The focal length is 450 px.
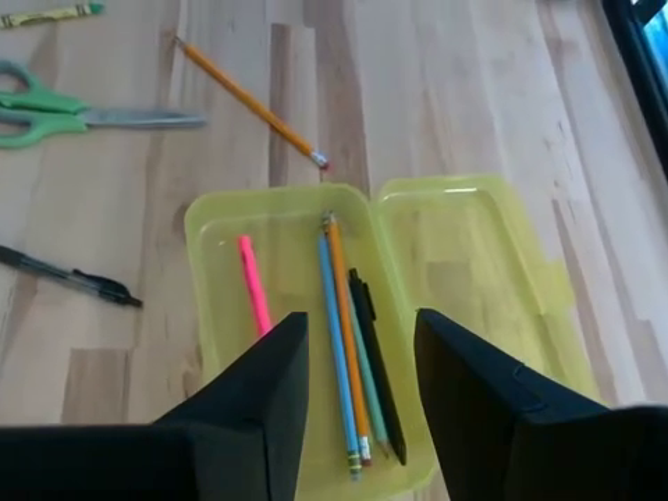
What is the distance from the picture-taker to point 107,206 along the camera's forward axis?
1.108ft

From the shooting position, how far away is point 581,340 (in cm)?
37.9

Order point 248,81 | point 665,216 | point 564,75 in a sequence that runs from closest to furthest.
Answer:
point 248,81, point 665,216, point 564,75

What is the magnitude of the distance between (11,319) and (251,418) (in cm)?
31.6

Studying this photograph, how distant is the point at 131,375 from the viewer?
0.30m

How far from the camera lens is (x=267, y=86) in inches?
16.15

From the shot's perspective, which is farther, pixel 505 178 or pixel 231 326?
pixel 505 178

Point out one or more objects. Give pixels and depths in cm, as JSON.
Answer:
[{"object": "pink marker", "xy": [252, 284], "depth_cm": 32.6}]

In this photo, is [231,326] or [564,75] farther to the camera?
[564,75]

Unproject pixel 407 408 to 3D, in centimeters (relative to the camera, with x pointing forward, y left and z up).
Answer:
(32.4, -5.2, -11.3)

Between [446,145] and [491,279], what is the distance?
0.13 m

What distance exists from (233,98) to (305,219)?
133 mm

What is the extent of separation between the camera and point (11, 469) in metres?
0.04

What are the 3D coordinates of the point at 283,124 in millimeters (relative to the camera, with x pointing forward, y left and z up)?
(395, 45, 111)

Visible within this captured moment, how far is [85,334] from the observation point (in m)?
0.30

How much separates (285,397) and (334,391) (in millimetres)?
260

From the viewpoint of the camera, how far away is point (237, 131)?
387mm

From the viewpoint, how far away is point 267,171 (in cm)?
37.8
